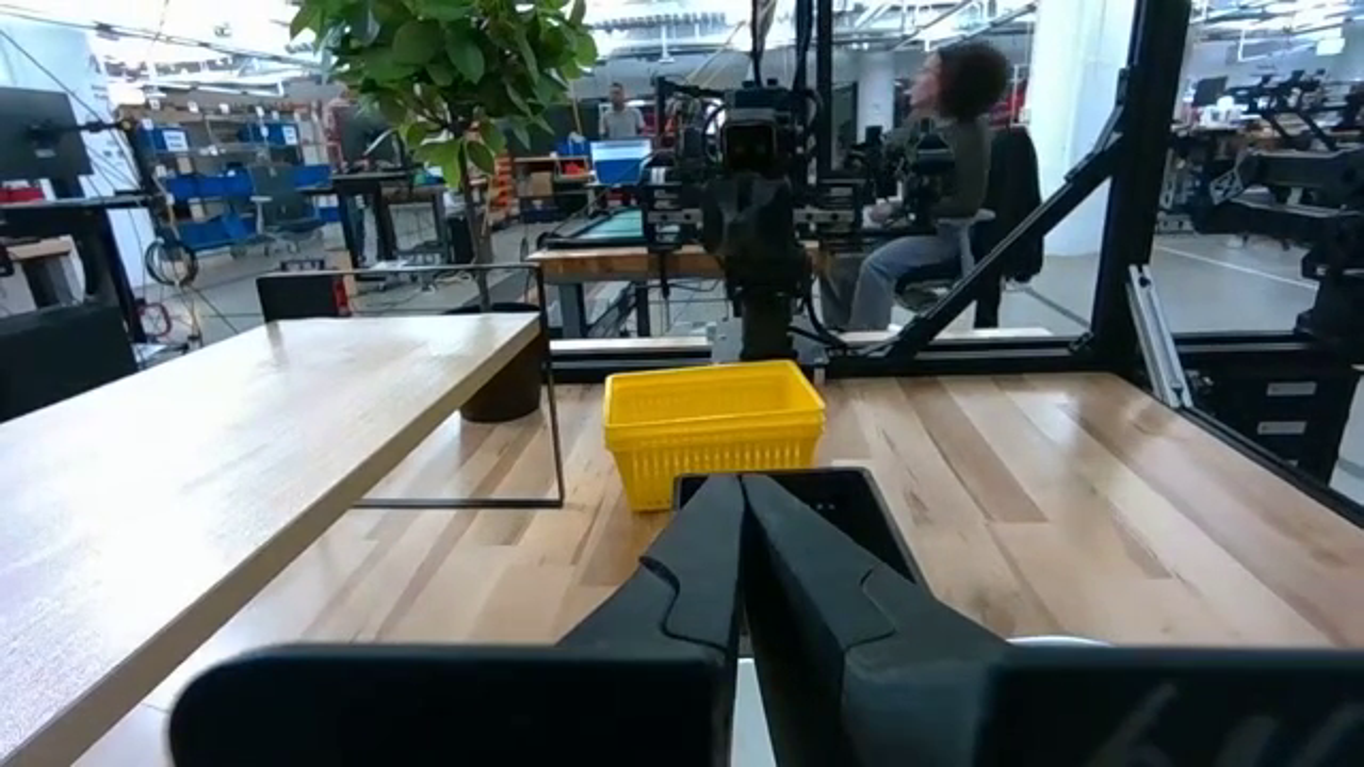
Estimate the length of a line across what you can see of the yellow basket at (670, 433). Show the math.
Real span ~ 14.9 cm
Edge pixels: (606, 444), (822, 425)
Span in the image = sqrt((822 - 606)**2 + (444 - 425)**2) = 217 px
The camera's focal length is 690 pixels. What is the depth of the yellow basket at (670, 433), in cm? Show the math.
Distance from the camera = focal length * real span / span in the image = 690 * 14.9 / 217 = 47.4 cm
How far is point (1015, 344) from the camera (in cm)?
77.7
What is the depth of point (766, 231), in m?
0.613
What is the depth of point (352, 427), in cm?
29.0
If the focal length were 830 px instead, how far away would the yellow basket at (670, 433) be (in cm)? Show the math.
Distance from the camera = focal length * real span / span in the image = 830 * 14.9 / 217 = 57.0 cm
